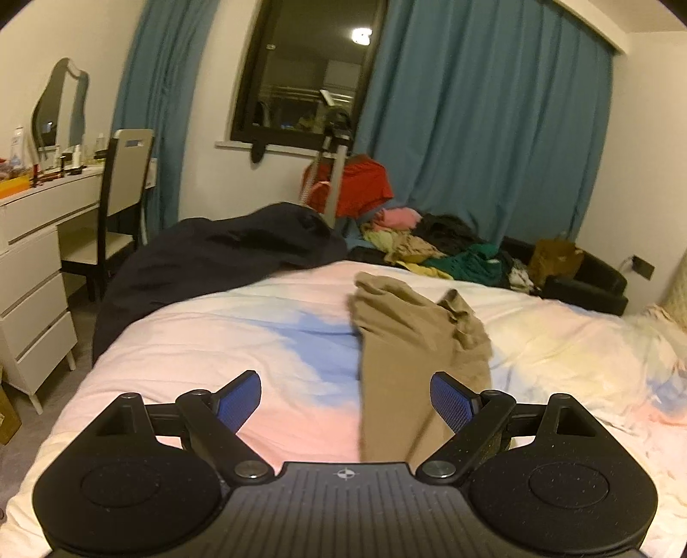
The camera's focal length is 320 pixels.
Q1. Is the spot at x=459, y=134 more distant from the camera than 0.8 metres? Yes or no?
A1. Yes

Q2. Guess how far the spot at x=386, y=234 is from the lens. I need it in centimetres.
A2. Looks like 147.2 centimetres.

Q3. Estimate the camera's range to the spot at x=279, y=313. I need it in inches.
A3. I'd say 19.9 inches.

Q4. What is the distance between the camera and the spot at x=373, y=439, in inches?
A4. Approximately 12.3 inches.

